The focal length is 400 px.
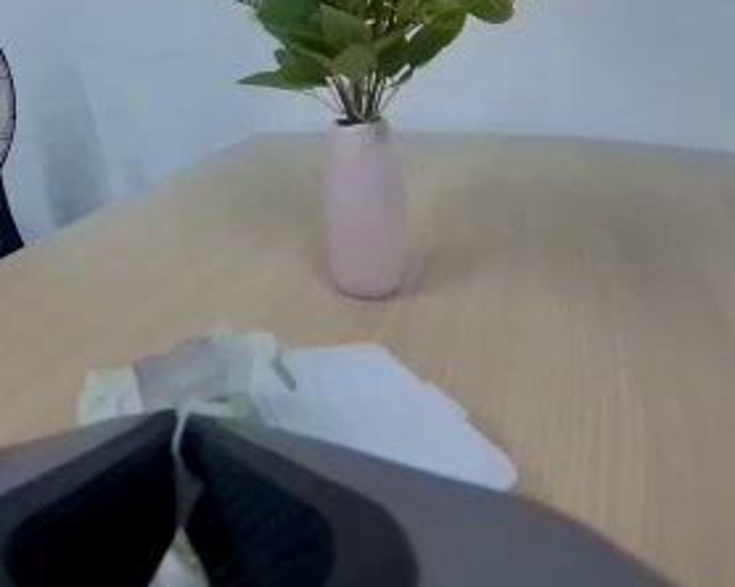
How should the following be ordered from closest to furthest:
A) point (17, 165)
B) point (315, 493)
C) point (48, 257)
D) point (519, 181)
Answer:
point (315, 493)
point (48, 257)
point (519, 181)
point (17, 165)

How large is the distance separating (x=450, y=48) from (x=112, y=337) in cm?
66.4

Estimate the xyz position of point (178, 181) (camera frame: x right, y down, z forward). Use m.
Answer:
(-0.290, -0.177, 0.563)

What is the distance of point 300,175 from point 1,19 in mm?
1529

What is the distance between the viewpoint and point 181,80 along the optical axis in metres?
0.820

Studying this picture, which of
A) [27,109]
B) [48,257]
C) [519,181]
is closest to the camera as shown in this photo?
[48,257]

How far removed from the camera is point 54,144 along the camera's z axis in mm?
1093

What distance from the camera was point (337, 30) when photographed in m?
0.179

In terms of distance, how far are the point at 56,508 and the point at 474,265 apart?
32.3cm

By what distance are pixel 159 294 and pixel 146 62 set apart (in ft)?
2.880

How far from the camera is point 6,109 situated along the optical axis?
28.69 inches

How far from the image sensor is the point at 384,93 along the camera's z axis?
21.9 centimetres

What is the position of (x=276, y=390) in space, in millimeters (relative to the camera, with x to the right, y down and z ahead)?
(-34, 38, 155)

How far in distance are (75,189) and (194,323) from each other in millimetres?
1375

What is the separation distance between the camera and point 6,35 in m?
0.876

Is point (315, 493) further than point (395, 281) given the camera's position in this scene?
No

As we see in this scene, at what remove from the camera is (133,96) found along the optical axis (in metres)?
0.883

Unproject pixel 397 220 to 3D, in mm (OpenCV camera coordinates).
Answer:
(22, -49, 281)

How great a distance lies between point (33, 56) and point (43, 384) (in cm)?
145.7

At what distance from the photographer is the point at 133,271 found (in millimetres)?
333

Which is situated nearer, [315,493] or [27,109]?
[315,493]

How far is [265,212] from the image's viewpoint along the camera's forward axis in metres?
0.440
